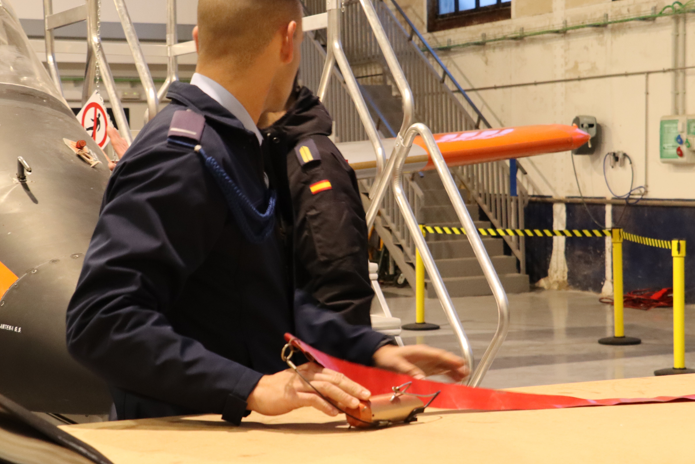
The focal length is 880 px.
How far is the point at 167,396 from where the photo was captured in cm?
150

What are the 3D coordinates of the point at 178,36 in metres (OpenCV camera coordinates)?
(-2.23, -2.57, 11.63)

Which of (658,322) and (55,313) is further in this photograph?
(658,322)

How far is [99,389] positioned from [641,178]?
9.76 meters

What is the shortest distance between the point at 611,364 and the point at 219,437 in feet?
21.1

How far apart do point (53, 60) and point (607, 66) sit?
787 centimetres

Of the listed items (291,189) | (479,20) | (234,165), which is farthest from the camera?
(479,20)

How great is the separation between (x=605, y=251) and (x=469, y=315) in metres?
2.56

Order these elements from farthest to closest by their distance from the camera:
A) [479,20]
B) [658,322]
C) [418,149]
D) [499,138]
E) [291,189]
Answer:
[479,20] → [658,322] → [499,138] → [418,149] → [291,189]

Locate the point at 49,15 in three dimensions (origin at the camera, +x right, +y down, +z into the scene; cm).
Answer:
(-201, -146, 597)

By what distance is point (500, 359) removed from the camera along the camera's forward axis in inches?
301

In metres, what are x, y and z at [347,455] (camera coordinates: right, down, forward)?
(0.00, 0.33, 1.28)

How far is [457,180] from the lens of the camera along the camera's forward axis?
1370 cm

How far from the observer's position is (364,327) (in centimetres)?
190

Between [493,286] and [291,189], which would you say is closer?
[291,189]

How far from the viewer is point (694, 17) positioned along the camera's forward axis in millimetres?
10222

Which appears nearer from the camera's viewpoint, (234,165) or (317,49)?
(234,165)

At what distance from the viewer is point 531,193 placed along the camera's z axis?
42.6 ft

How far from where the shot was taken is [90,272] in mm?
1482

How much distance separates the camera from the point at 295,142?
245cm

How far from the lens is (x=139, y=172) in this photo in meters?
1.53

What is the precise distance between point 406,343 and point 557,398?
672 centimetres

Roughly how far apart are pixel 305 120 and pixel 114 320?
4.82 ft
